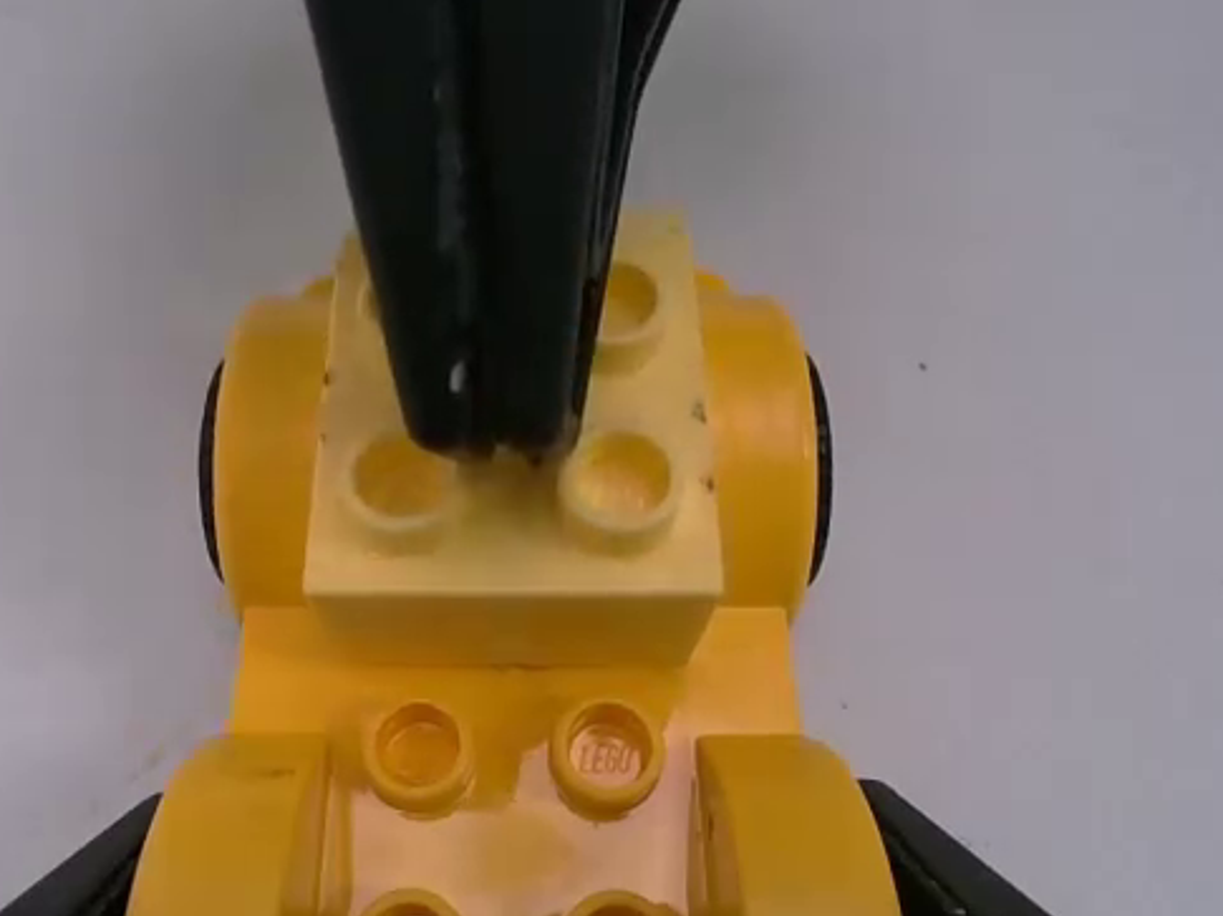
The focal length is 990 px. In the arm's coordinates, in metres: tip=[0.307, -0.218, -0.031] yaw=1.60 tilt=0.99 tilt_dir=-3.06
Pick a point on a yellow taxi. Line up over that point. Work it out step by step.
Yellow taxi: at (525, 846)
Going straight down, the gripper lands at: (513, 844)
Gap right in the image ≈ 0.002 m
Gap up in the image ≈ -0.003 m
Image right, in the arm's axes = (cos(yaw), sin(yaw)) = (cos(1.60), sin(1.60)) = (-0.029, 1.000)
Image up, in the arm's axes = (-sin(yaw), cos(yaw)) = (-1.000, -0.029)
Move = gap right * image right + gap up * image up = 0.002 * (-0.029, 1.000) + (-0.003) * (-1.000, -0.029) = (0.003, 0.002) m
Goal = tip + move = (0.307, -0.218) + (0.003, 0.002) = (0.310, -0.216) m
Length of the move = sqrt(0.003^2 + 0.002^2) = 0.004 m
Lined up already (within 0.02 m)? 0.004 < 0.02, so yes
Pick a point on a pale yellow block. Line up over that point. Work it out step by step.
Pale yellow block: at (513, 553)
Going straight down, the gripper lands at: (513, 844)
Gap right in the image ≈ 0.002 m
Gap up in the image ≈ 0.015 m
Image right, in the arm's axes = (cos(yaw), sin(yaw)) = (cos(1.60), sin(1.60)) = (-0.029, 1.000)
Image up, in the arm's axes = (-sin(yaw), cos(yaw)) = (-1.000, -0.029)
Move = gap right * image right + gap up * image up = 0.002 * (-0.029, 1.000) + 0.015 * (-1.000, -0.029) = (-0.015, 0.002) m
Goal = tip + move = (0.307, -0.218) + (-0.015, 0.002) = (0.292, -0.216) m
Length of the move = sqrt((-0.015)^2 + 0.002^2) = 0.015 m
Lined up already (within 0.02 m)? 0.015 < 0.02, so yes
